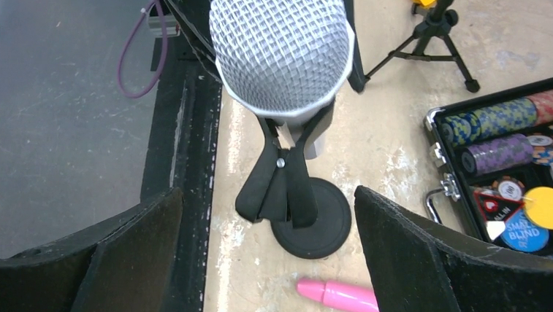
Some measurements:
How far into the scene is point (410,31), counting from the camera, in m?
~0.493 metres

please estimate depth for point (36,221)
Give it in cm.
~48.8 centimetres

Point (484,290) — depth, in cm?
~6.3 centimetres

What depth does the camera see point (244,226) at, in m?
~0.447 metres

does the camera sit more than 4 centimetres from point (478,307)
yep

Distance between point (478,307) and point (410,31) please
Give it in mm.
~511 millimetres

